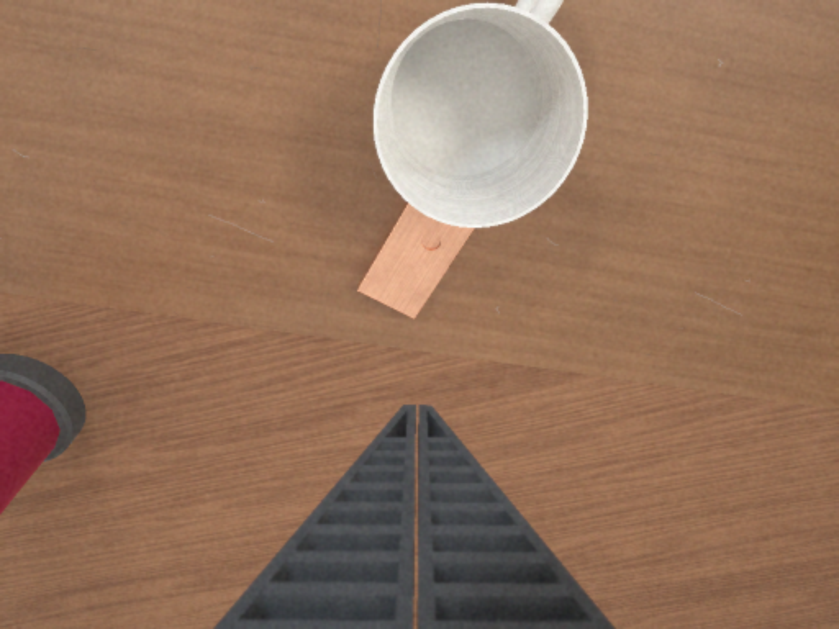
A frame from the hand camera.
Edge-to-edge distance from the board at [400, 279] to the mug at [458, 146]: 1 cm
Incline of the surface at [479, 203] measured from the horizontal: 87°
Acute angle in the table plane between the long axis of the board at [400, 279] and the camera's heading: 33°
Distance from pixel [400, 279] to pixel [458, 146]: 9 cm
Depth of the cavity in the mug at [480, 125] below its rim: 8 cm
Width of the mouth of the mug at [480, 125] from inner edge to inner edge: 9 cm
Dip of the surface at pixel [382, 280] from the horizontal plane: 0°
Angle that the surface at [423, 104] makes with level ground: 0°
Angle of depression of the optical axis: 61°
